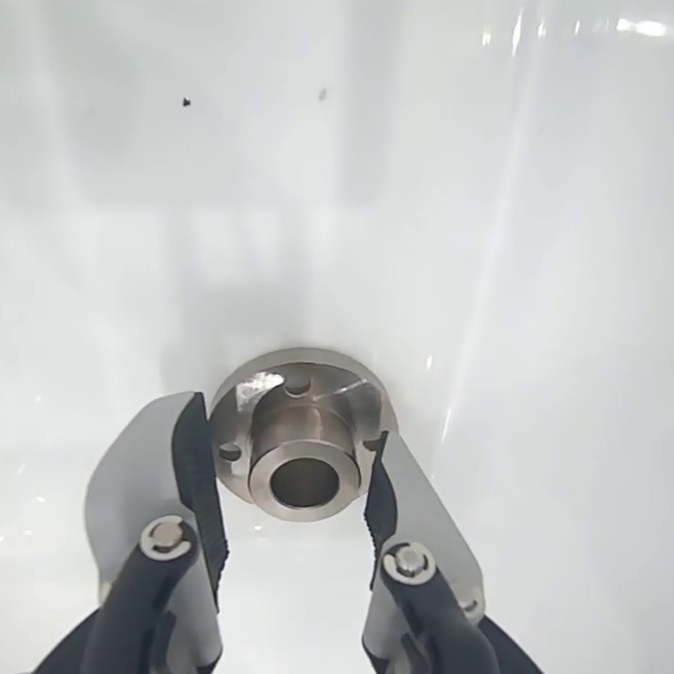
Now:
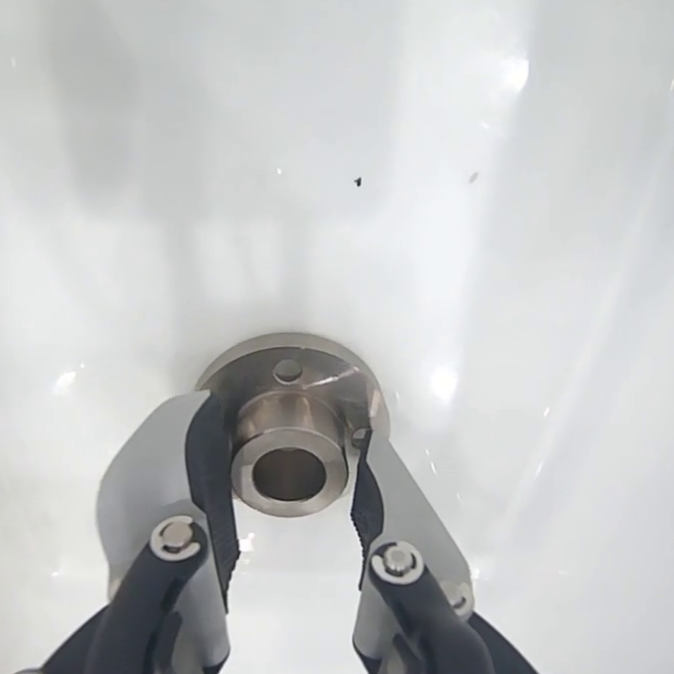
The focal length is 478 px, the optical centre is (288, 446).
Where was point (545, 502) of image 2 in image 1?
[468, 455]
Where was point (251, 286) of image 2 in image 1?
[108, 230]
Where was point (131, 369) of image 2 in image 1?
[5, 327]
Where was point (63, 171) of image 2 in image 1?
out of view
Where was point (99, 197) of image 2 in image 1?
out of view
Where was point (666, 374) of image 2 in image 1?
[576, 306]
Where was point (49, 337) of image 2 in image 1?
out of view
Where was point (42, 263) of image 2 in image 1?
out of view
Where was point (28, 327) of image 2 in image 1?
out of view
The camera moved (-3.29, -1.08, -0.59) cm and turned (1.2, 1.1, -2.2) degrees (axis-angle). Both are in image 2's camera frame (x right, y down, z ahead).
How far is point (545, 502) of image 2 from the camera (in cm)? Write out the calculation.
Match in image 1: (468, 455)
Lens distortion: small
Without the rotation = (468, 455) rotated by (-1.2, -1.1, 2.2) degrees = (457, 472)
Disparity in x = 457 − 545 = -88 px
Pixels from centre = 457 − 288 = 169 px
Depth = (focal length × move right − pixels from centre × move ahead) / disparity = (478 × (-3.29) − 169 × (-0.59)) / (-88) = (-1572.62 − (-99.71)) / (-88) = -1472.91 / (-88) = 16.7 cm
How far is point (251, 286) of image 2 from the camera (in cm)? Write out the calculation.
Match in image 1: (108, 230)
Lens distortion: small
Without the rotation = (108, 230) rotated by (-1.2, -1.1, 2.2) degrees = (107, 234)
Disparity in x = 107 − 251 = -144 px
Pixels from centre = 107 − 288 = -181 px
Depth = (focal length × move right − pixels from centre × move ahead) / disparity = (478 × (-3.29) − (-181) × (-0.59)) / (-144) = (-1572.62 − 106.79) / (-144) = -1679.41 / (-144) = 11.7 cm
